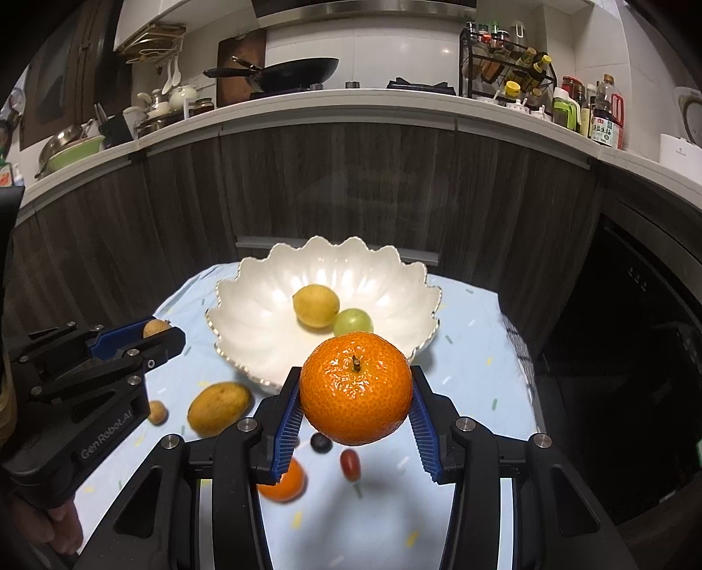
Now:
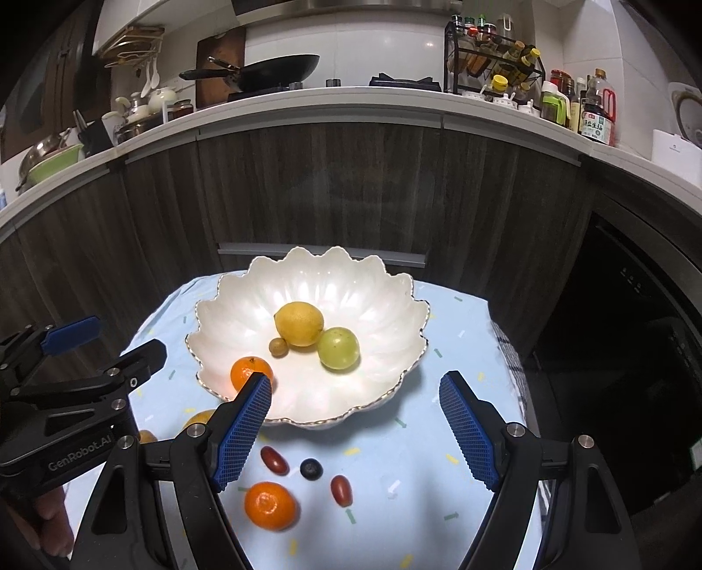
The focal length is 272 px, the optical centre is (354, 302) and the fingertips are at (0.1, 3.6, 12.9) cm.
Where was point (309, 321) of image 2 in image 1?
[326, 301]
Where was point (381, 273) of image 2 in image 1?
[396, 262]
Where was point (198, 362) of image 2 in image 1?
[217, 335]
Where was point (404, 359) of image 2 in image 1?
[415, 340]
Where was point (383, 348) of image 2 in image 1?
[396, 331]
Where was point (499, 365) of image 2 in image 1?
[508, 353]
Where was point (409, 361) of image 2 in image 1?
[420, 340]
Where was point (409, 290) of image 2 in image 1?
[422, 278]
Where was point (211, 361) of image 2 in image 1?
[229, 335]
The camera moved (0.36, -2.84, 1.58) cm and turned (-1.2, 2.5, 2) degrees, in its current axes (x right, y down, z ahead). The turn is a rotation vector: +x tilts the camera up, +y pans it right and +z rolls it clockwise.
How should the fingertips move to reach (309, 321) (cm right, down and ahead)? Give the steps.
Same point in image 1: (326, 301)
Lens distortion: small
Corrected for the turn = (326, 301) rotated by (1.2, -2.5, -2) degrees = (314, 296)
Parallax in y = 296 - 321 = -25 px
Pixels from centre = 296 - 302 = -6 px
Depth = (focal length · move down - pixels from centre · move ahead) / parallax = (272 · (-2.84) - (-6) · 1.58) / (-25) = (-772.48 - (-9.48)) / (-25) = -763 / (-25) = 30.5 cm
Right of the camera = (x - centre x) · depth / focal length = (309 - 354) · 30.5 / 272 = -5.0 cm
Down from the camera = (y - centre y) · depth / focal length = (321 - 302) · 30.5 / 272 = 2.1 cm
From the fingertips = (right, down, depth) - fingertips = (-5.0, 2.1, 30.5) - (0.1, 3.6, 12.9) = (-5.1, -1.5, 17.6) cm
Between the fingers? no
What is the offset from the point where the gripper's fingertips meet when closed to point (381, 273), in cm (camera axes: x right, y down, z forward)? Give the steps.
Same point in image 1: (396, 262)
Lens distortion: small
Corrected for the turn = (396, 262) rotated by (1.2, -2.5, -2) degrees = (383, 255)
Parallax in y = 255 - 273 = -18 px
Pixels from centre = 255 - 302 = -47 px
Depth = (focal length · move down - pixels from centre · move ahead) / parallax = (272 · (-2.84) - (-47) · 1.58) / (-18) = (-772.48 - (-74.26)) / (-18) = -698.22 / (-18) = 38.8 cm
Right of the camera = (x - centre x) · depth / focal length = (381 - 354) · 38.8 / 272 = 3.9 cm
Down from the camera = (y - centre y) · depth / focal length = (273 - 302) · 38.8 / 272 = -4.1 cm
From the fingertips = (right, down, depth) - fingertips = (3.9, -4.1, 38.8) - (0.1, 3.6, 12.9) = (3.8, -7.7, 25.9) cm
Between the fingers? no
